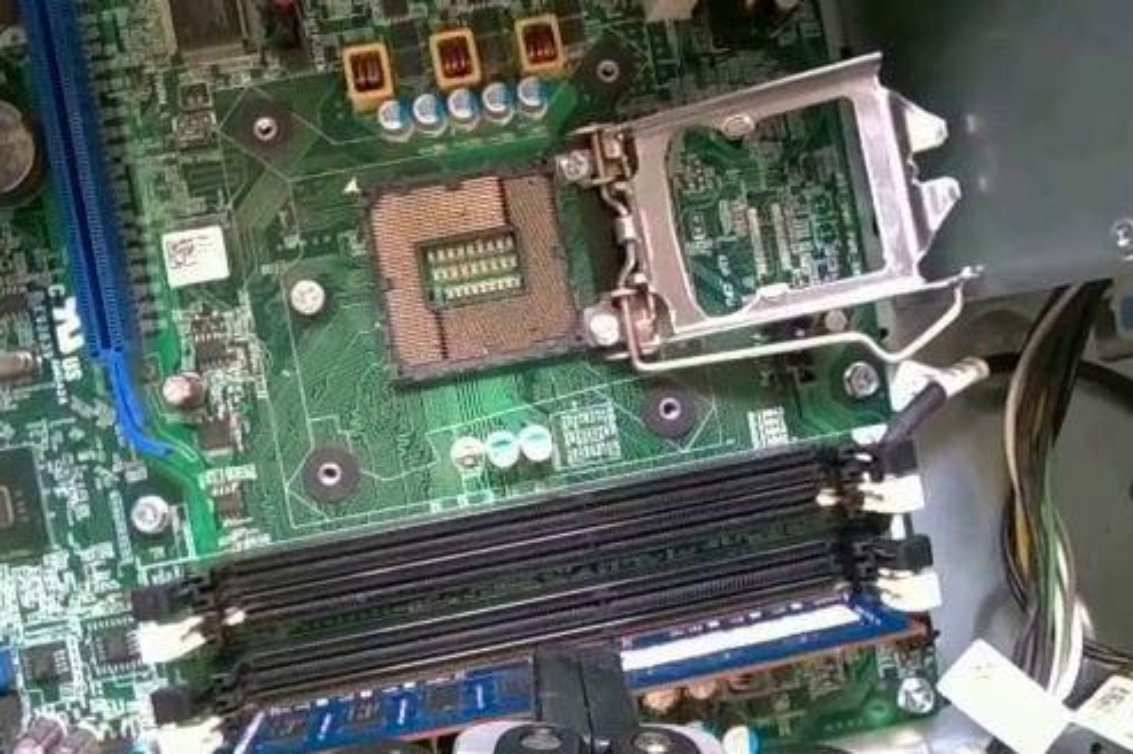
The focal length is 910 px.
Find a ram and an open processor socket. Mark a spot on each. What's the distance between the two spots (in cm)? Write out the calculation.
Ram: at (752, 635), depth ≈ 17.7 cm
Open processor socket: at (467, 274), depth ≈ 19.5 cm
Difference across the image ≈ 9.2 cm
Depth difference = 19.5 - 17.7 = 1.8 cm
Total distance = √(difference across the image² + depth difference²) = √(9.2² + 1.8²) = 9.4 cm
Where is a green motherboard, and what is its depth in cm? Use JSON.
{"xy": [306, 412], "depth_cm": 19.4}
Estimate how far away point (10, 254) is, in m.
0.190
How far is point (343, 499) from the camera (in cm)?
19.5
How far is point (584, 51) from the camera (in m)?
0.196
